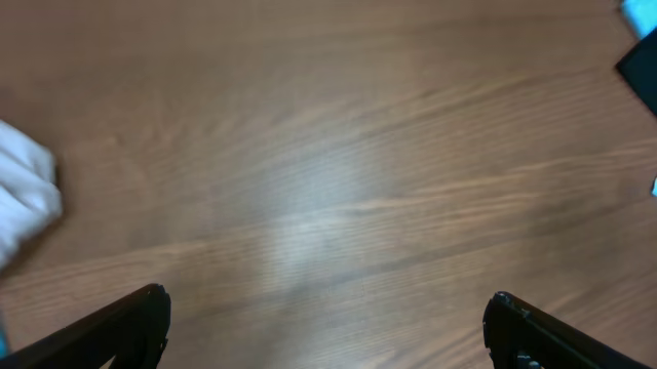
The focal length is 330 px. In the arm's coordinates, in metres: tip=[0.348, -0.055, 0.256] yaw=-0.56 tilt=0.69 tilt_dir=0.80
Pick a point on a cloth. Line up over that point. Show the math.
Cloth: at (31, 199)
Spot straight below the gripper: (284, 270)
Offset right in the image ≈ -0.204 m
Offset up in the image ≈ 0.055 m
Image right, in the arm's axes = (cos(yaw), sin(yaw)) = (cos(-0.56), sin(-0.56)) = (0.847, -0.531)
Image up, in the arm's axes = (-sin(yaw), cos(yaw)) = (0.531, 0.847)
Move = offset right × image right + offset up × image up = -0.204 × (0.847, -0.531) + 0.055 × (0.531, 0.847) = (-0.144, 0.155) m
Goal = tip + move = (0.348, -0.055) + (-0.144, 0.155) = (0.204, 0.100) m
Length of the move = √((-0.144)² + 0.155²) = 0.212 m
Lined up before the move (within 0.02 m)? 0.212 ≥ 0.02, so no
